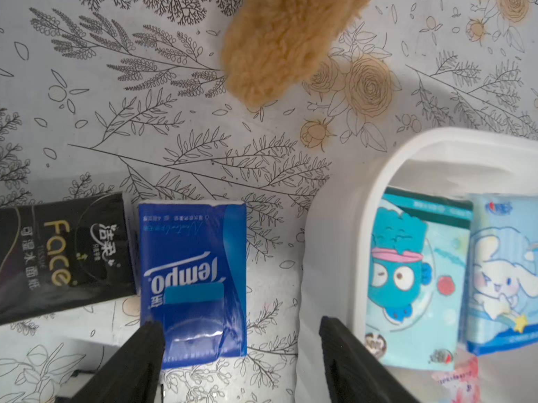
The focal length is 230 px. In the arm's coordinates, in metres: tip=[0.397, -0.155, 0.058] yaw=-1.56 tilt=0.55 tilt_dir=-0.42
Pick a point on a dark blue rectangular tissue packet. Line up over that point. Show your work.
Dark blue rectangular tissue packet: pixel (192, 275)
Going straight down, the gripper lands at: (227, 309)
Offset right in the picture ≈ -0.017 m
Offset up in the picture ≈ 0.016 m
Picture right, in the arm's axes = (cos(yaw), sin(yaw)) = (cos(-1.56), sin(-1.56)) = (0.011, -1.000)
Picture up, in the arm's axes = (-sin(yaw), cos(yaw)) = (1.000, 0.011)
Move = offset right * picture right + offset up * picture up = -0.017 * (0.011, -1.000) + 0.016 * (1.000, 0.011) = (0.016, 0.017) m
Target = tip + move = (0.397, -0.155) + (0.016, 0.017) = (0.413, -0.138) m
Distance to move = sqrt(0.016^2 + 0.017^2) = 0.023 m
Lined up to begin with (within 0.02 m)? 0.023 >= 0.02, so no
